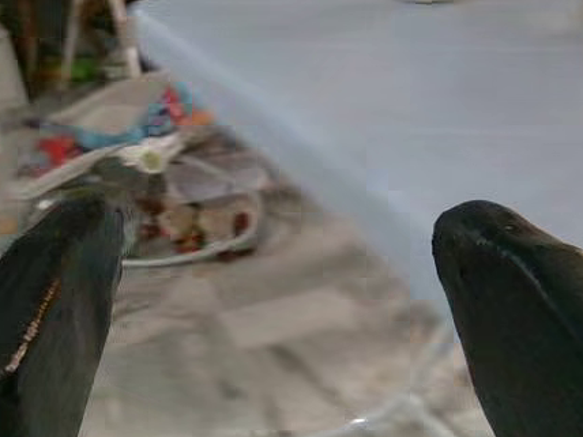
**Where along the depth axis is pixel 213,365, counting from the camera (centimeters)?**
105.0 centimeters

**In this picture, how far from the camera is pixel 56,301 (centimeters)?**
6.6 centimeters

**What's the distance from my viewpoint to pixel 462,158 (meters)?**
0.265 meters

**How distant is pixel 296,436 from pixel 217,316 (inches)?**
11.7 inches

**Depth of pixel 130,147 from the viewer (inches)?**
43.7 inches

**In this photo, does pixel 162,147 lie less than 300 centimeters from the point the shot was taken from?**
yes

